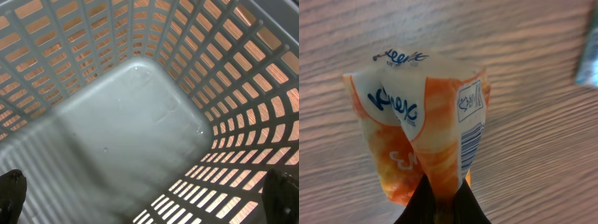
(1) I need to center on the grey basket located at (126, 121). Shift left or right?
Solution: Left
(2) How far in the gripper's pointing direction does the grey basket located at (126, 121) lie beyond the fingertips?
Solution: 27.0 cm
